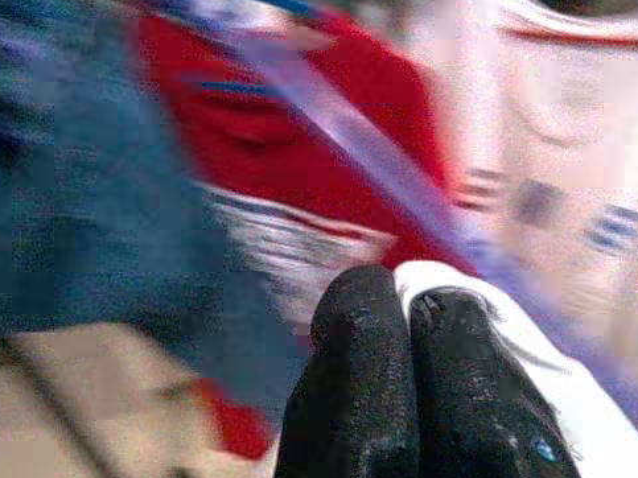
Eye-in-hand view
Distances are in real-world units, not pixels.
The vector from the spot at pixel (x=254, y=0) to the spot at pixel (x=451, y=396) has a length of 34.3 centimeters.
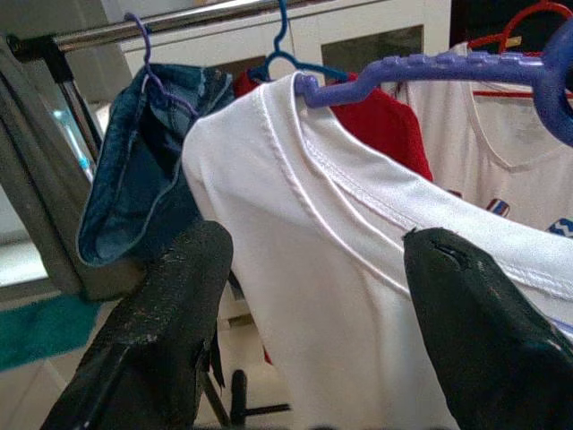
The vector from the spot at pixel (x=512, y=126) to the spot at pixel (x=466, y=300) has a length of 48.6 centimeters.
